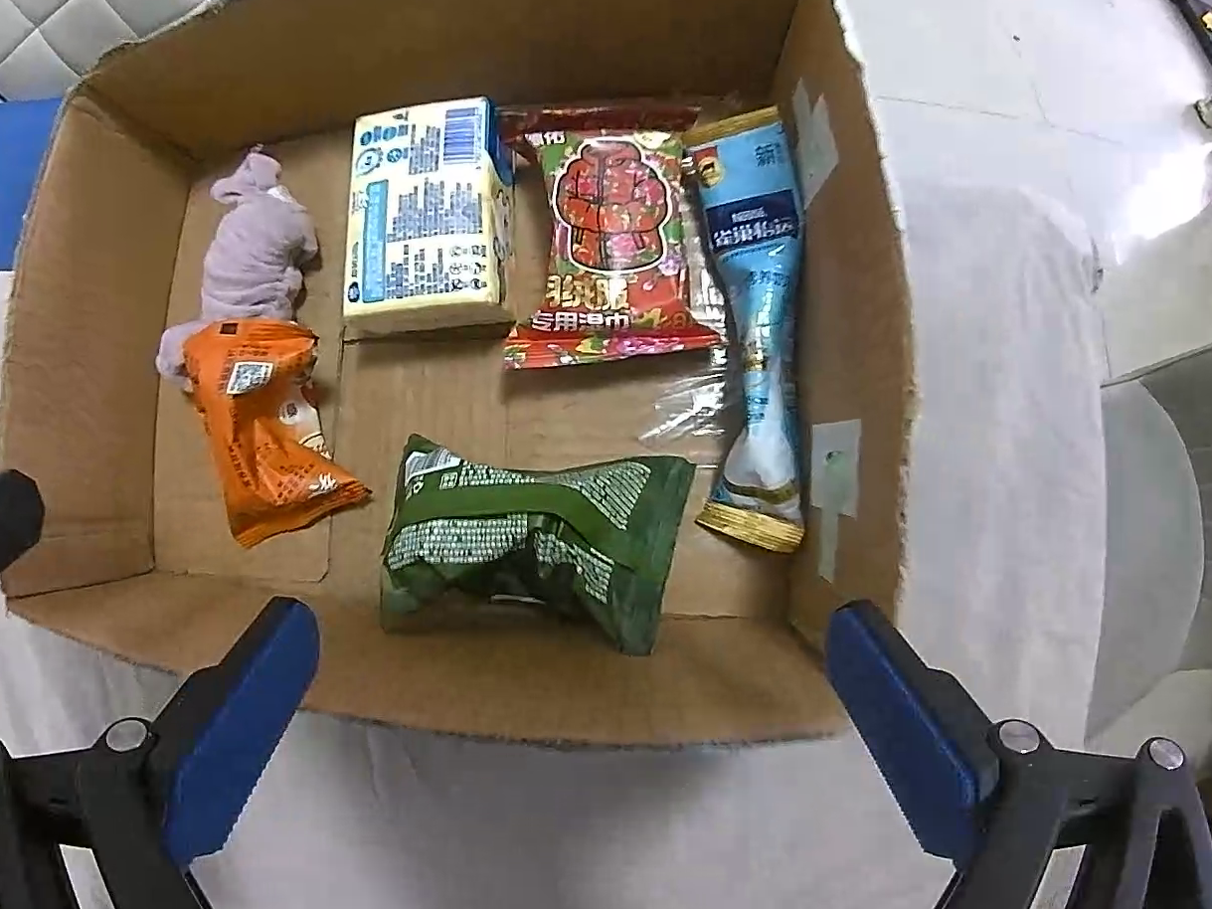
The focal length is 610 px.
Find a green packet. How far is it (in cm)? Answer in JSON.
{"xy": [536, 539], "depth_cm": 18.9}
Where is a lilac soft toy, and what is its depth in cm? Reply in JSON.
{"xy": [258, 241], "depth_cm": 22.5}
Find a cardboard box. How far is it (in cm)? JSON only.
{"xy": [854, 231], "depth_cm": 16.0}
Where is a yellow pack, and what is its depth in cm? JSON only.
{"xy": [427, 221], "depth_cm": 21.2}
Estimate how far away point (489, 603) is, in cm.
22.1
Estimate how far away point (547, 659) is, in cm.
18.2
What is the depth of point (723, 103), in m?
0.243
